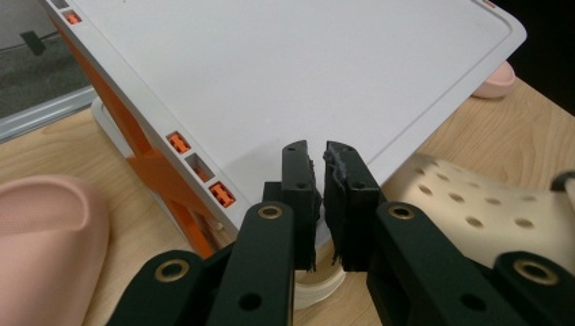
Is the separation between the surface at <282, 40> and the camera under 8.1 centimeters? Yes or no? -> No
What's the camera's distance to the surface at <128, 33>? Answer in a sentence. -> From the look of it, the surface at <128, 33> is 13.5 centimeters from the camera.
Looking at this photo, is the surface at <27, 292> farther from the camera than the surface at <128, 253>? Yes or no? -> No
Tell me if the surface at <170, 190> is beyond 30 centimeters from the camera. Yes or no? -> No
Depth-wise, which is further back, the surface at <381, 94> or the surface at <68, 160>? Answer in a sentence. -> Of the two, the surface at <381, 94> and the surface at <68, 160>, the farther is the surface at <68, 160>.
Give me the direct distance from the surface at <128, 33> to the surface at <128, 253>. Answer in a sentence. -> The vector from the surface at <128, 33> to the surface at <128, 253> has a length of 18.3 centimeters.
